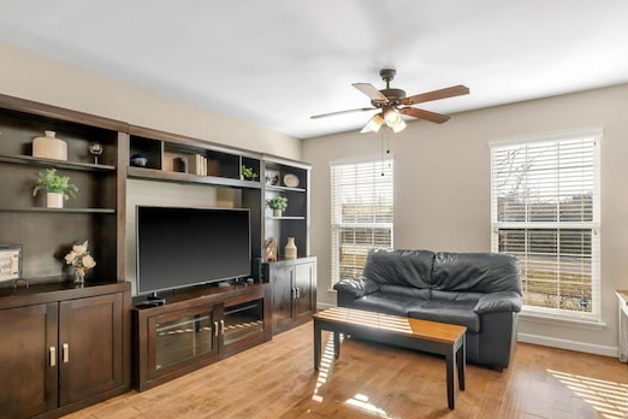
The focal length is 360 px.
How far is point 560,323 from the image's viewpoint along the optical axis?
387 centimetres

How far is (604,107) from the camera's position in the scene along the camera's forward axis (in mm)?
3739

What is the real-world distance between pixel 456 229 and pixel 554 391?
204 centimetres

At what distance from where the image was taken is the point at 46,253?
109 inches

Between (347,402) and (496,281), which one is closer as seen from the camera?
(347,402)

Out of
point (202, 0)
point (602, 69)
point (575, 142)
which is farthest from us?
point (575, 142)

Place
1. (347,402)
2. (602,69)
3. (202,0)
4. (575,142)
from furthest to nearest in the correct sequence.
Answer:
1. (575,142)
2. (602,69)
3. (347,402)
4. (202,0)

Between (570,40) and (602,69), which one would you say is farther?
(602,69)

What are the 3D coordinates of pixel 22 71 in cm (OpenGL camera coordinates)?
(-224, 105, -275)

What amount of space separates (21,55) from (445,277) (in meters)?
4.47

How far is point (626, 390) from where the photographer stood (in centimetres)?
290

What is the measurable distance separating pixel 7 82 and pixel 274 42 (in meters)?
2.02

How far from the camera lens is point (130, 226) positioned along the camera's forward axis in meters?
3.41

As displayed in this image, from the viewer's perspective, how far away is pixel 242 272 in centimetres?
401

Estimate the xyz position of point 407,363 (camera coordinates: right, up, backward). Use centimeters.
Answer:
(90, -149, -346)

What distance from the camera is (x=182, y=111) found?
3.96 metres

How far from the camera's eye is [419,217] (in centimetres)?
477

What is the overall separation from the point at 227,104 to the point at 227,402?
3.03 meters

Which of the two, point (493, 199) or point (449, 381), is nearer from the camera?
point (449, 381)

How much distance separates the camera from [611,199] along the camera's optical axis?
368cm

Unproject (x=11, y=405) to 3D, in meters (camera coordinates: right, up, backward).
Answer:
(-1.94, -1.25, -2.21)

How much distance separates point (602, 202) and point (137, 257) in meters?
4.50

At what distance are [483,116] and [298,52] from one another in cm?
259
